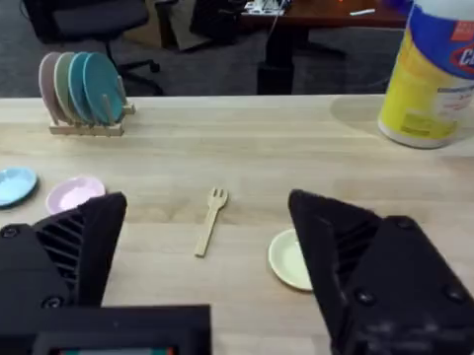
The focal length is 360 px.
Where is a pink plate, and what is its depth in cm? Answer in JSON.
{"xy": [72, 193], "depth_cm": 50.0}
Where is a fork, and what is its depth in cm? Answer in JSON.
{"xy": [212, 221], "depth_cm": 44.8}
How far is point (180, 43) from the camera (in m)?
2.97
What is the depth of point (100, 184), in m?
0.50
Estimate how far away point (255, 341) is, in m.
0.34
